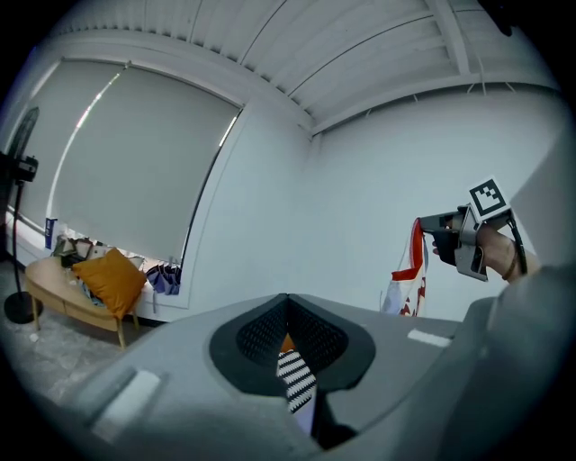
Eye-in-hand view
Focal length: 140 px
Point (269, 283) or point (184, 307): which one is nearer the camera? Point (184, 307).
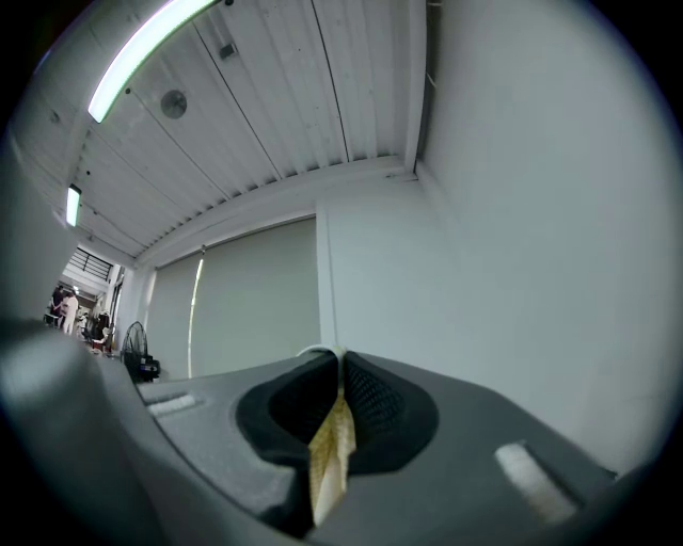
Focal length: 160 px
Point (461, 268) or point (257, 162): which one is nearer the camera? Point (461, 268).
